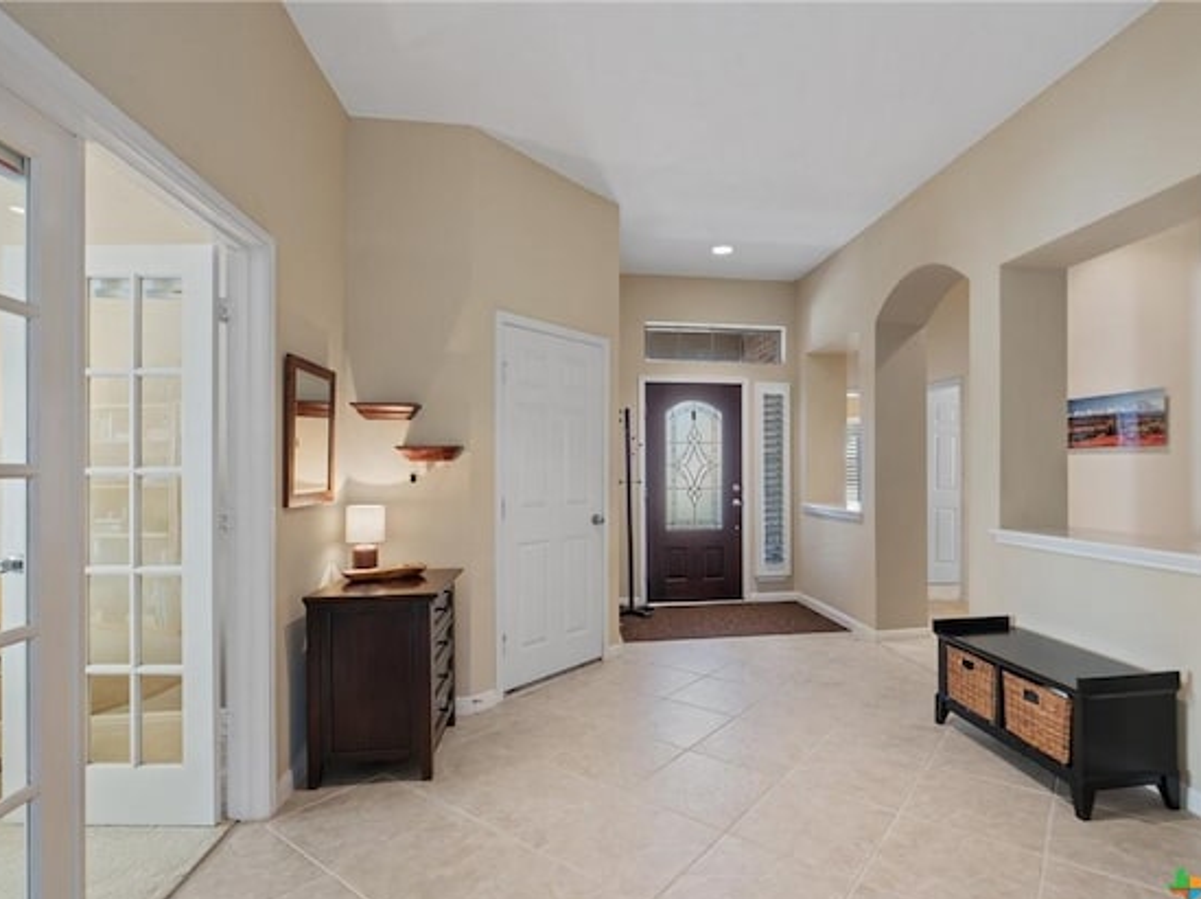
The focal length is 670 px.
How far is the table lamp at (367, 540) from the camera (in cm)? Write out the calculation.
Endpoints: (364, 503), (364, 569)
True size ≈ 29.5 cm
Size in pixels = 569 − 503 = 66 px
Distance = focal length × true size / size in pixels = 670 × 29.5 / 66 = 299.5 cm
